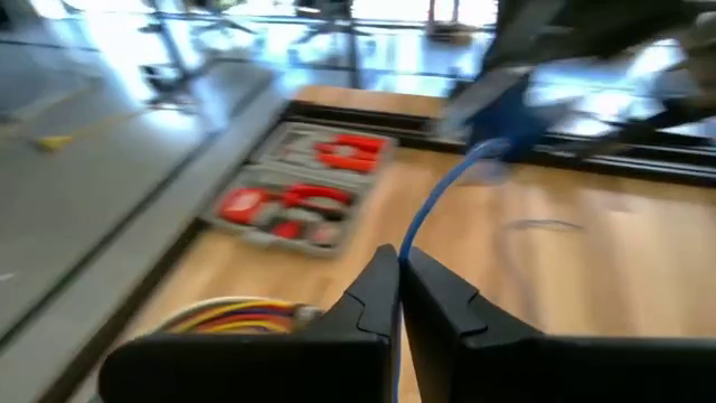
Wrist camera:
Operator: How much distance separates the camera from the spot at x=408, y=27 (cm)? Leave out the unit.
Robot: 316.0
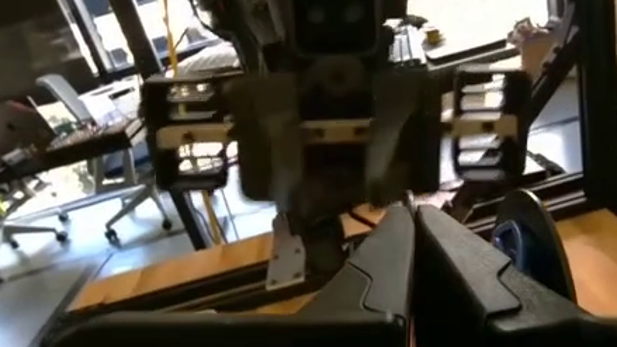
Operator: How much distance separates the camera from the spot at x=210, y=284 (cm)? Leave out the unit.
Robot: 63.8
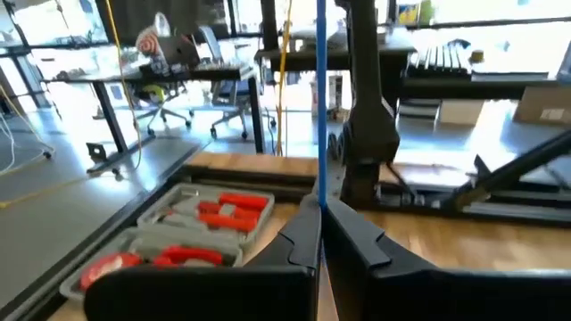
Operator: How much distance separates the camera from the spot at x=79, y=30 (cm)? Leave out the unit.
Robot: 198.5
